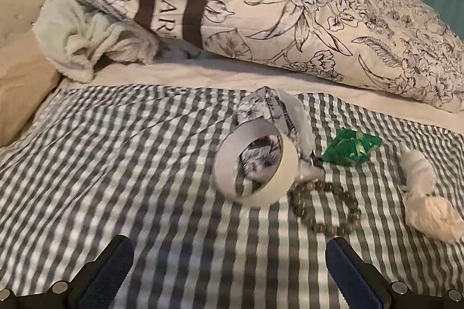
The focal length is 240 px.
In terms of the image's left and right, which way does the green packet go to reach the tape roll? Format: JSON
Answer: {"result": "left"}
width of the tape roll less than 6 inches? Format: JSON
Answer: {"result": true}
